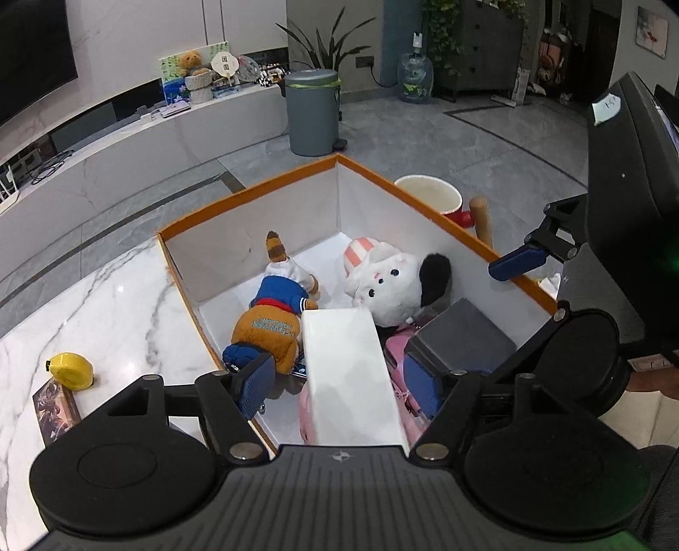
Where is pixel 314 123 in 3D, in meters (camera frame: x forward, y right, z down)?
(1.331, -0.123, -0.738)

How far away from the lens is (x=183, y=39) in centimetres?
112.5

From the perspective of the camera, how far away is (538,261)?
186 mm

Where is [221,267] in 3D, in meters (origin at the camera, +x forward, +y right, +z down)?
(0.336, -0.133, -0.018)

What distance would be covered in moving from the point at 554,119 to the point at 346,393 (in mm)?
3541

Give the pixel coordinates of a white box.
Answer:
(348,365)

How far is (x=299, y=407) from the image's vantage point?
0.856 ft

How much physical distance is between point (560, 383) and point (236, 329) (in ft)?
0.819

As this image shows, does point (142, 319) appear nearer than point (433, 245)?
No

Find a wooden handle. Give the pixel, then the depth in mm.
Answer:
(481, 220), 333 mm

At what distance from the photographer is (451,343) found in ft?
0.823

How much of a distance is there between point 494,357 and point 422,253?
4.97 inches

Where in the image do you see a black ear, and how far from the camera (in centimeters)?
(436, 277), 26.8 centimeters

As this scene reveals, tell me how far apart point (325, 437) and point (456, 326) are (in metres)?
0.146

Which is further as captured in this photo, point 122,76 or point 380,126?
point 380,126

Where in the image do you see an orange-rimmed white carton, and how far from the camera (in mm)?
[246,195], 302 mm

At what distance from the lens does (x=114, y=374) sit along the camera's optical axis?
0.284m

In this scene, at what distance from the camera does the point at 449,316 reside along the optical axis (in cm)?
26.8

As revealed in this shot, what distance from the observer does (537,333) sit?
0.438ft

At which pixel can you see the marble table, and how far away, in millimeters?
(106, 305), 348 millimeters

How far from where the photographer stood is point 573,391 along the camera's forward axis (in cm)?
9.4

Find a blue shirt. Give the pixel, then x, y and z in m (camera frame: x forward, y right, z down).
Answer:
(278,290), at (0.293, -0.059, 0.006)

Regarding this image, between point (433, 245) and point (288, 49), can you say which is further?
point (288, 49)
